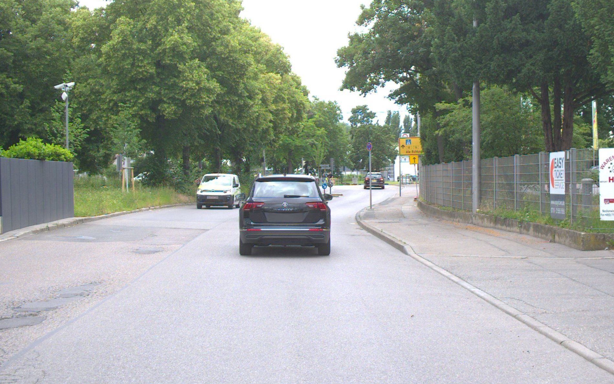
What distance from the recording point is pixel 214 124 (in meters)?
73.1

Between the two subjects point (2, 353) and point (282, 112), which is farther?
point (282, 112)

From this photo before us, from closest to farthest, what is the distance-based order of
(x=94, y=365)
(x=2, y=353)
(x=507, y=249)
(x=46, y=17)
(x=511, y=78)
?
1. (x=94, y=365)
2. (x=2, y=353)
3. (x=507, y=249)
4. (x=511, y=78)
5. (x=46, y=17)

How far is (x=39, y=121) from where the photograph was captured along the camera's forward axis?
60853 mm

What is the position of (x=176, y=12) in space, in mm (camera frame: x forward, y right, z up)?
(60534, -7094, 9728)

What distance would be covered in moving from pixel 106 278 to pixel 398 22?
81.2 ft

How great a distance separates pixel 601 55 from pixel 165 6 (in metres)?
41.6

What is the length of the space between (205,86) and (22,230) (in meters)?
31.0

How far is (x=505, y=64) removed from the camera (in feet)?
90.3

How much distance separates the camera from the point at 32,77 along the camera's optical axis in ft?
203

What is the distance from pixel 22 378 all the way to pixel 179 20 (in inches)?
2100

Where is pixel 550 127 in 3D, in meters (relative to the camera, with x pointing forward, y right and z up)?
(33.28, 7.30, 1.91)

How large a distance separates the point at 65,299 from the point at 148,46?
46859 millimetres

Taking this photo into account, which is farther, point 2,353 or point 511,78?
point 511,78

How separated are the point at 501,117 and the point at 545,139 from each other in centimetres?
284

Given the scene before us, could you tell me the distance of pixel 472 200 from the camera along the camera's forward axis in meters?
33.4

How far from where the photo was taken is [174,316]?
12394 mm

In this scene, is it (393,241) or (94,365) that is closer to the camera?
(94,365)

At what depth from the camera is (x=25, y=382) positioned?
329 inches

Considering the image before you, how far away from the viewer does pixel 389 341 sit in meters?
10.5

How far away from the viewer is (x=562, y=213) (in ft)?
73.3

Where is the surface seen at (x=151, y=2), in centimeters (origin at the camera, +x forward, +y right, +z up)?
(6187, -868, 1048)

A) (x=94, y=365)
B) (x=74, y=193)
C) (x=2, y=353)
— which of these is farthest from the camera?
(x=74, y=193)
